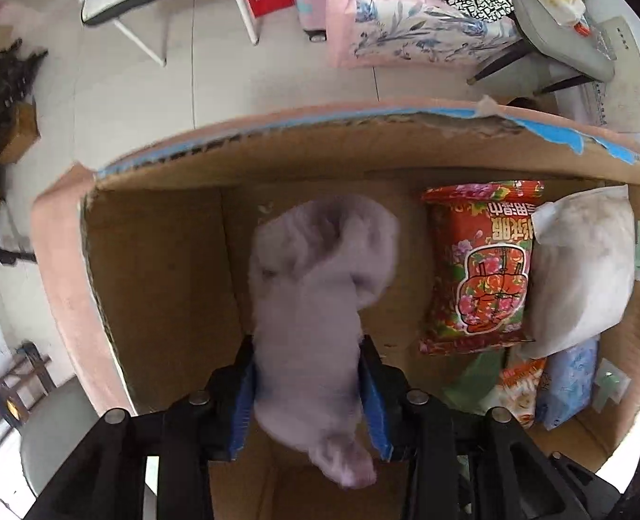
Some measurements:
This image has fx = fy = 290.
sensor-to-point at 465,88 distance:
71.4 centimetres
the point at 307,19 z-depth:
55.9 centimetres
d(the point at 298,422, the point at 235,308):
8.6 centimetres
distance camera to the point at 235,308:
16.3 centimetres
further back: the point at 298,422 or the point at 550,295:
the point at 550,295
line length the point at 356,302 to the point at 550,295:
13.4 centimetres
